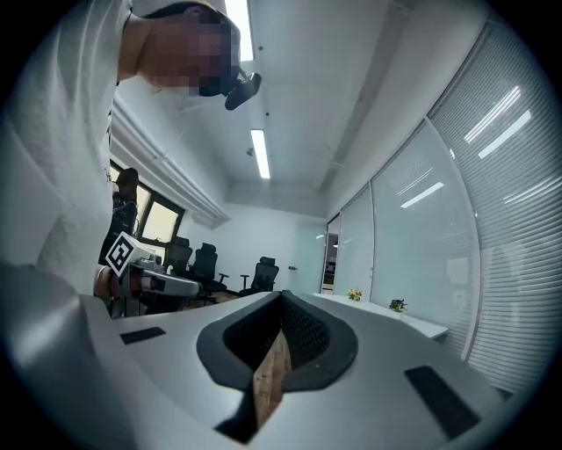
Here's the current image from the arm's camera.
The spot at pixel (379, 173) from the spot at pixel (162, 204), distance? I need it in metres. 3.571 metres
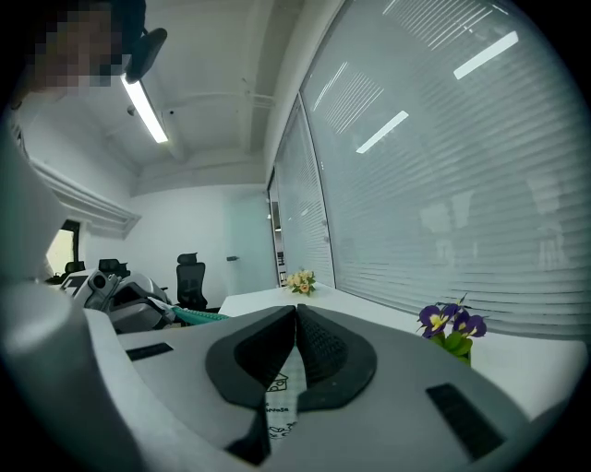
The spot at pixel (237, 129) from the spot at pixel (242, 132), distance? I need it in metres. 0.203 metres
